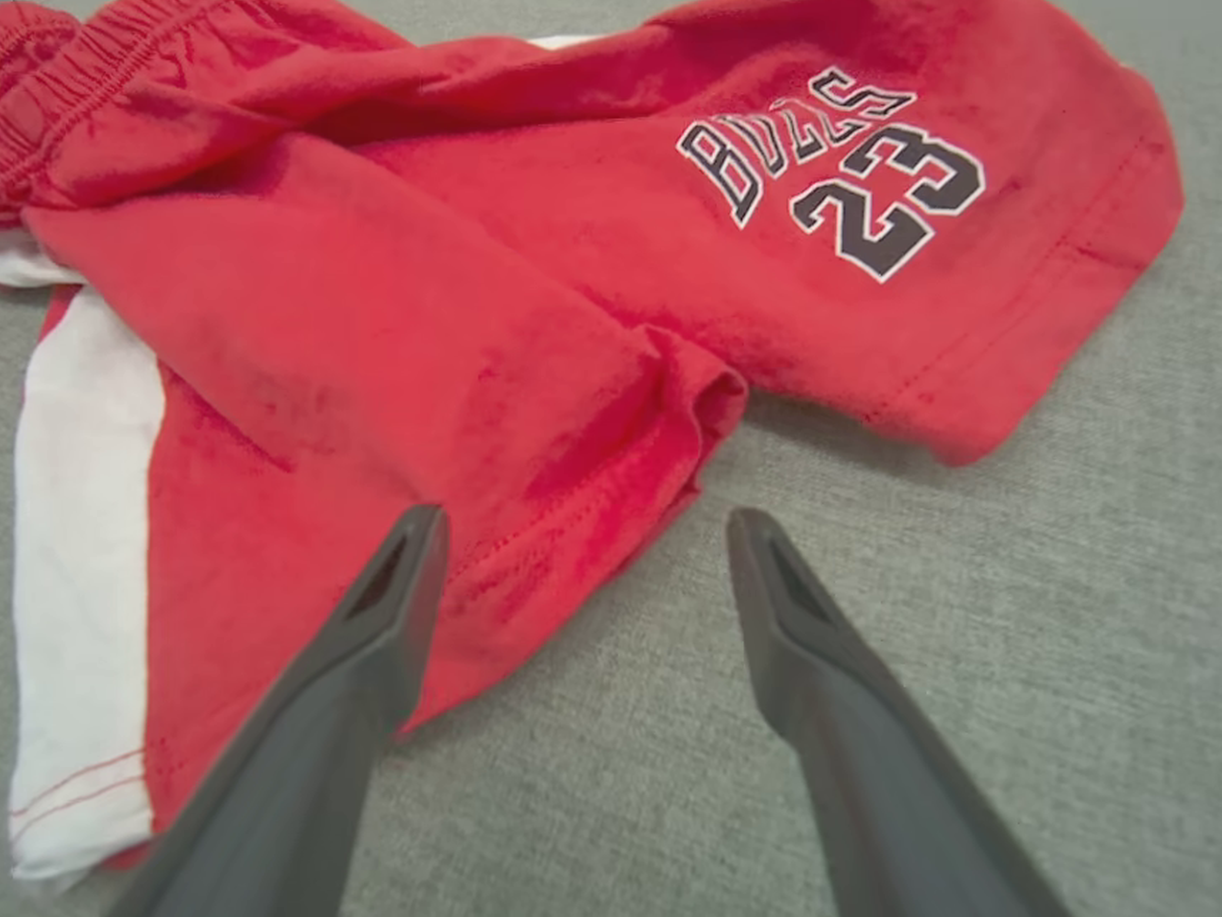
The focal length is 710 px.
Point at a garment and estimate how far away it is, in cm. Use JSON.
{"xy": [450, 257], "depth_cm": 14.3}
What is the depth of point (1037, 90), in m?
0.155
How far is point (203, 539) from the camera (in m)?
0.143
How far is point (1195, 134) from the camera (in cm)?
18.9
